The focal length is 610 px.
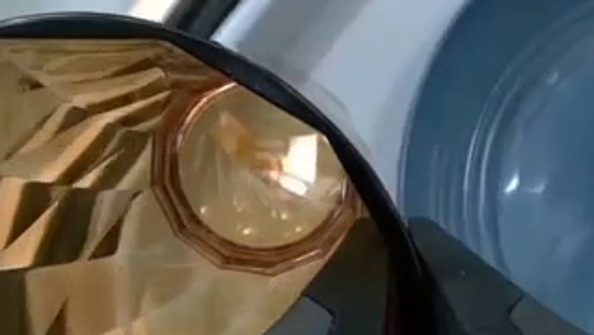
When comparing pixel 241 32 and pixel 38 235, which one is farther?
pixel 241 32

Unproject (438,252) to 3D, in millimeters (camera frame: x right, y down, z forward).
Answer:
(21, 12, 88)

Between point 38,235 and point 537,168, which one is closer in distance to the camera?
point 38,235

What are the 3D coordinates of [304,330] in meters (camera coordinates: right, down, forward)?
(0.001, 0.018, 0.066)

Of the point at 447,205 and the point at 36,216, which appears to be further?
the point at 447,205

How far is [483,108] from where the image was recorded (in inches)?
8.86

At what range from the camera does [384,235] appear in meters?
0.09

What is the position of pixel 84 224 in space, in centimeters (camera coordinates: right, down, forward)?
(-4.3, 1.1, 12.7)

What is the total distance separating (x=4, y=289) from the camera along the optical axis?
0.12 metres

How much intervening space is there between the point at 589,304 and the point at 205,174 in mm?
166

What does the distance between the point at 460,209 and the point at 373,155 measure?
1.57 inches

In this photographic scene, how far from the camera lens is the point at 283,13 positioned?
232 mm

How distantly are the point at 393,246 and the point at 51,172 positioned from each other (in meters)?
0.07

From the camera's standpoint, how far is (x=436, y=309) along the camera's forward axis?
78 mm

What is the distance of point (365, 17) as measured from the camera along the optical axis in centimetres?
24.3

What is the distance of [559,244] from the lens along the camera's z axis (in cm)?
22.5

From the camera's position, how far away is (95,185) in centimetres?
12.8

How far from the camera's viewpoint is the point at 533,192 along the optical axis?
0.748 ft

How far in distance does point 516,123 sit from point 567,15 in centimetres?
4.8
